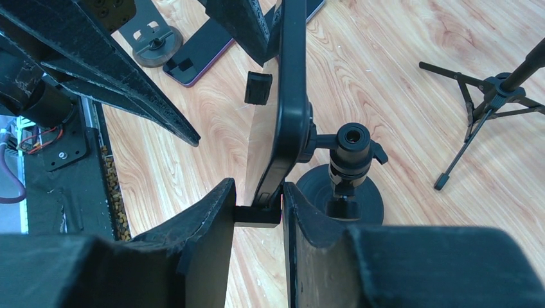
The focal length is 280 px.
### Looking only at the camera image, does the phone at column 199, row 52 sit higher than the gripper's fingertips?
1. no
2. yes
2. yes

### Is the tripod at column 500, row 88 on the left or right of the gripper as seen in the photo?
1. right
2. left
1. right

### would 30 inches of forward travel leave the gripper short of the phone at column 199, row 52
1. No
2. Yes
1. No

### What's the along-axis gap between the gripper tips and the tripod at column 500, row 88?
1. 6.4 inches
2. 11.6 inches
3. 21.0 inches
1. 6.4 inches

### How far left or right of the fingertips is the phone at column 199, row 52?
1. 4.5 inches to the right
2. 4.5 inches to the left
2. 4.5 inches to the left

